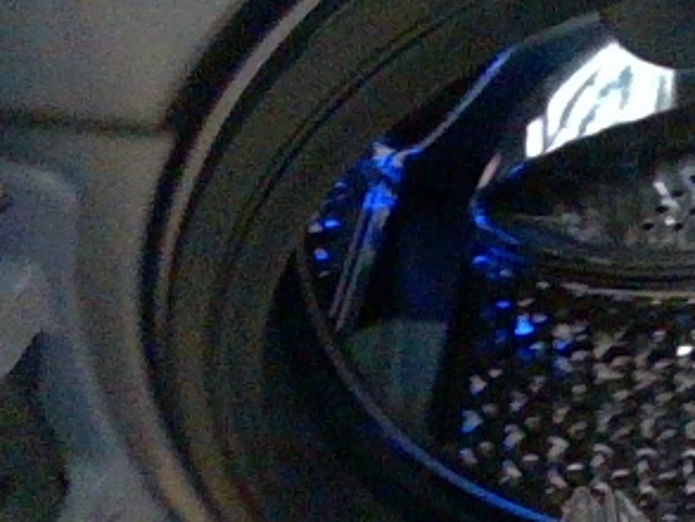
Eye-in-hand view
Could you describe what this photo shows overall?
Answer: This is a dim, grainy close-up of what looks like the open drum of a washing machine or dryer. A thick dark rim curves around the opening, and the textured inside catches some blue light. A bright white patch shows at the upper right, and a blurry grey shape sits at the left edge.
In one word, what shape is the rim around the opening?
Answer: Round
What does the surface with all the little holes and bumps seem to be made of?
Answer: Shiny metal
Find the depth of the spot seen at x=8, y=300. In inches, please. A rough figure will do.
Answer: 10 in
